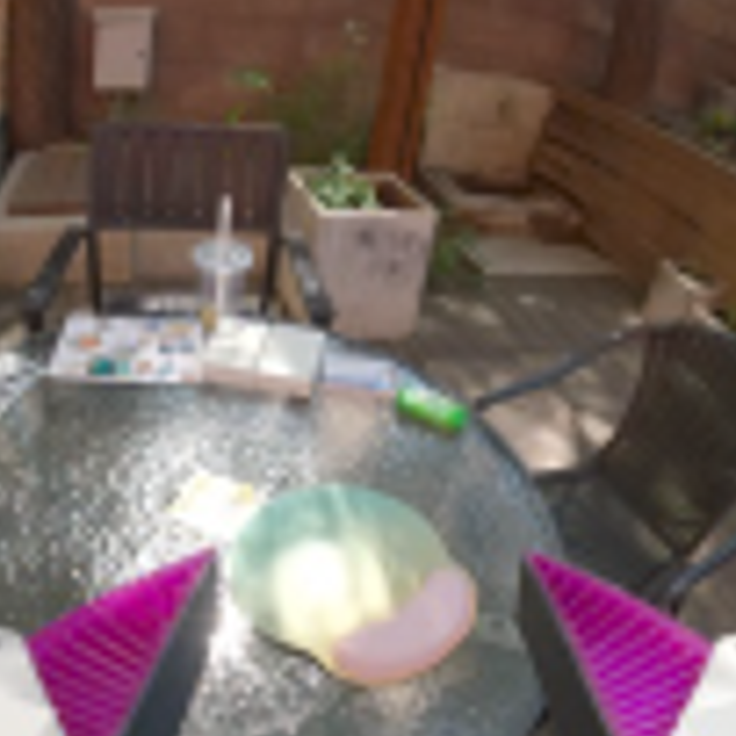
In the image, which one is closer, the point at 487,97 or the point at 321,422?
the point at 321,422

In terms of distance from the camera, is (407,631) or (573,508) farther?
(573,508)

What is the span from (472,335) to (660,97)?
2.987 metres

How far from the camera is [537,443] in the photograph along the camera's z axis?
202.8 cm

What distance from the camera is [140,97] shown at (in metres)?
3.224

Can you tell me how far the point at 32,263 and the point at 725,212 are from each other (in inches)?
120.00

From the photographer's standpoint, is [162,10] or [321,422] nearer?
[321,422]

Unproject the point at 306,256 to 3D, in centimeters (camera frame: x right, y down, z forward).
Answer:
(-13.7, -24.8, 138.7)

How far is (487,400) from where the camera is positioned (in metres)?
1.167

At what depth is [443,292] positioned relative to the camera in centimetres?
283.8

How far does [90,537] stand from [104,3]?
3.334 metres

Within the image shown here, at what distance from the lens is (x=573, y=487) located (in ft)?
4.416

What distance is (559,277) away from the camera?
320.0 cm

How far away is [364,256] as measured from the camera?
2.139 m

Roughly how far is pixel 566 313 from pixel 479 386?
0.865 metres

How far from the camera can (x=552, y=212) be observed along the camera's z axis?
355.9cm

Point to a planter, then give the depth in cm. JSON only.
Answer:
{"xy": [364, 241], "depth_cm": 209.9}

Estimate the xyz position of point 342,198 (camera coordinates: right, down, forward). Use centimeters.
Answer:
(-8.8, -58.7, 213.7)

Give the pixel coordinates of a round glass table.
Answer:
(68, 450)
